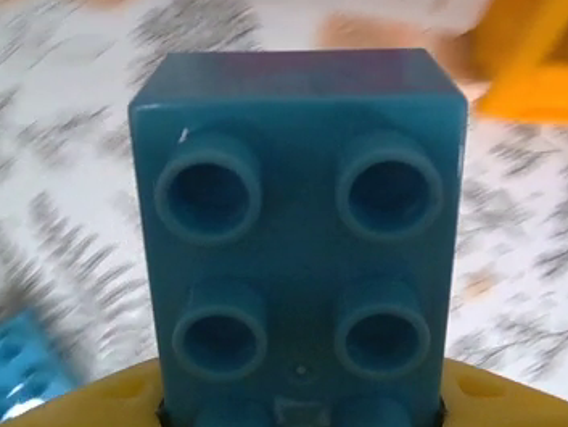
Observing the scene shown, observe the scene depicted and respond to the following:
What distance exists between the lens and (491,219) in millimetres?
267

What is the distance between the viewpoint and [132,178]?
239 millimetres

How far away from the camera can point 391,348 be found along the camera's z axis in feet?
0.216

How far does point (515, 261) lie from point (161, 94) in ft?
0.797

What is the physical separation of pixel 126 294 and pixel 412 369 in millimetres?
196

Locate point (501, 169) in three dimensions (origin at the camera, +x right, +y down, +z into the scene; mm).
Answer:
(92, -19, 264)

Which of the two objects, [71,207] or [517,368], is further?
[517,368]

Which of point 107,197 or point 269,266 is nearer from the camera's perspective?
point 269,266

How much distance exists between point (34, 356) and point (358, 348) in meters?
0.189

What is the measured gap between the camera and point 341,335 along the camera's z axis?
0.062m

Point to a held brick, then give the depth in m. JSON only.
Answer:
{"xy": [300, 260], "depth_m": 0.062}

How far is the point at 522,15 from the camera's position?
20.8cm

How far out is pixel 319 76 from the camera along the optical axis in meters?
0.062

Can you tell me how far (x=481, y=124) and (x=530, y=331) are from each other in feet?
0.307

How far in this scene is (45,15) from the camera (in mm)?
225

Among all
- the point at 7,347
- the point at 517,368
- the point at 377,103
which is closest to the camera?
the point at 377,103

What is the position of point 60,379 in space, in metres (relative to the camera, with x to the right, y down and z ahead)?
(-0.079, 0.059, 0.228)

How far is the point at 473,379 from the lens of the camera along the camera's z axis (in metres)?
0.084
